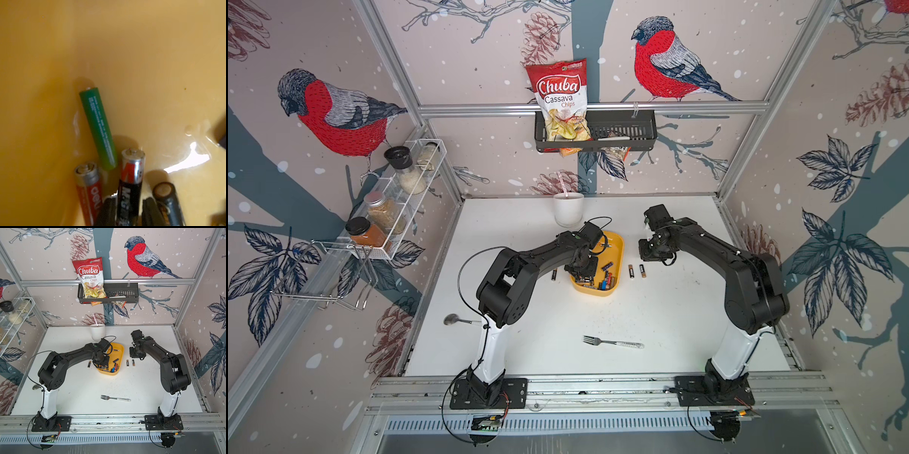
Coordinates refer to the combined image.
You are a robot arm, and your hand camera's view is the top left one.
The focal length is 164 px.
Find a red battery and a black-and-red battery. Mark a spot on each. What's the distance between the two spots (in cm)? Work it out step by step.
Red battery: at (91, 196), depth: about 8.6 cm
Black-and-red battery: at (130, 190), depth: about 8.5 cm
Gap in the image plane: about 2.1 cm
Depth gap = 8.6 - 8.5 = 0.1 cm
Distance = sqrt(gap in the image plane^2 + depth gap^2) = sqrt(2.1^2 + 0.1^2) = 2.1 cm
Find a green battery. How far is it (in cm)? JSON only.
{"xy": [98, 128], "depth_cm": 8.7}
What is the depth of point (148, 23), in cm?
8.7
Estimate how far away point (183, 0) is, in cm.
8.6
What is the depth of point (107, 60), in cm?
8.9
